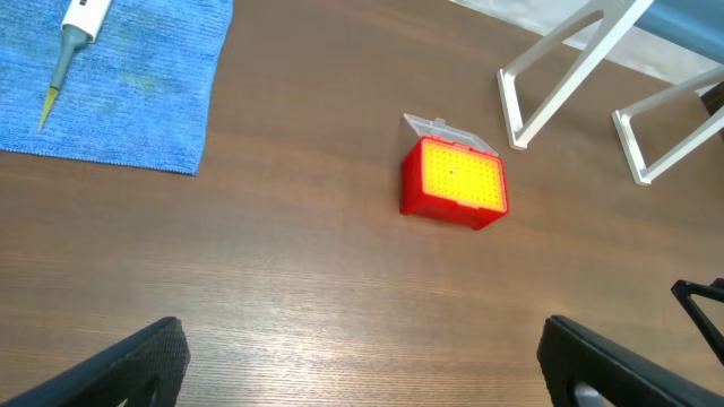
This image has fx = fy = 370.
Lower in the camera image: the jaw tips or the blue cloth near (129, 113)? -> The jaw tips.
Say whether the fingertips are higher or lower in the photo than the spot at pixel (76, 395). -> Higher.
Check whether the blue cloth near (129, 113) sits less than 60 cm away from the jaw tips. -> Yes.
